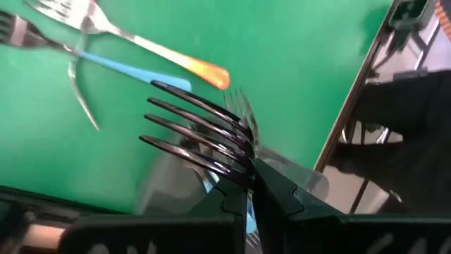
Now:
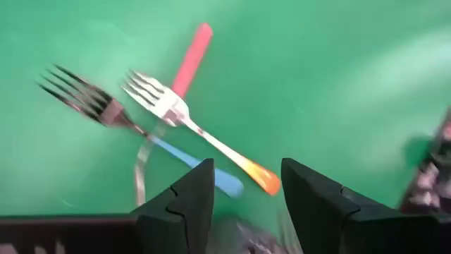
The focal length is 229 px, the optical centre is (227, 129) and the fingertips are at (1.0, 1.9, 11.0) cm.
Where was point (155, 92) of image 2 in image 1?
[64, 2]
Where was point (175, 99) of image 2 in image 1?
[87, 4]
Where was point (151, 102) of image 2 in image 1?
[64, 14]
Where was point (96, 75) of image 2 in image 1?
out of view
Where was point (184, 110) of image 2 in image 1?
[102, 15]
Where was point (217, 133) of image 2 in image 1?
[149, 36]
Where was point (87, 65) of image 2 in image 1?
out of view
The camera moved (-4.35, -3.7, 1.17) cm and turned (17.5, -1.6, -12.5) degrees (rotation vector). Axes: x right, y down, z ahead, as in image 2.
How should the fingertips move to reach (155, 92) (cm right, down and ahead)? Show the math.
Same point in image 1: (64, 2)
Lens distortion: small
Corrected for the turn = (64, 2) rotated by (-17.5, 1.6, 12.5) degrees = (113, 57)
Disparity in x = 113 - 155 = -42 px
Pixels from centre = 113 - 227 = -114 px
Depth = (focal length * move right - pixels from centre * move ahead) / disparity = (229 * (-4.35) - (-114) * 1.17) / (-42) = (-996.15 - (-133.38)) / (-42) = -862.77 / (-42) = 20.5 cm
Right of the camera = (x - centre x) * depth / focal length = (155 - 227) * 20.5 / 229 = -6.4 cm
Down from the camera = (y - centre y) * depth / focal length = (92 - 129) * 20.5 / 229 = -3.3 cm
From the fingertips = (right, down, depth) - fingertips = (-6.4, -3.3, 20.5) - (1.0, 1.9, 11.0) = (-7.4, -5.2, 9.5) cm
Between the fingers? no
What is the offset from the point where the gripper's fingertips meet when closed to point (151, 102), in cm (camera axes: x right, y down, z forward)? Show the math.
Same point in image 1: (64, 14)
Lens distortion: small
Corrected for the turn = (64, 14) rotated by (-17.5, 1.6, 12.5) degrees = (109, 66)
Disparity in x = 109 - 151 = -42 px
Pixels from centre = 109 - 227 = -118 px
Depth = (focal length * move right - pixels from centre * move ahead) / disparity = (229 * (-4.35) - (-118) * 1.17) / (-42) = (-996.15 - (-138.06)) / (-42) = -858.09 / (-42) = 20.4 cm
Right of the camera = (x - centre x) * depth / focal length = (151 - 227) * 20.4 / 229 = -6.8 cm
Down from the camera = (y - centre y) * depth / focal length = (102 - 129) * 20.4 / 229 = -2.4 cm
From the fingertips = (right, down, depth) - fingertips = (-6.8, -2.4, 20.4) - (1.0, 1.9, 11.0) = (-7.8, -4.3, 9.4) cm
Between the fingers? no
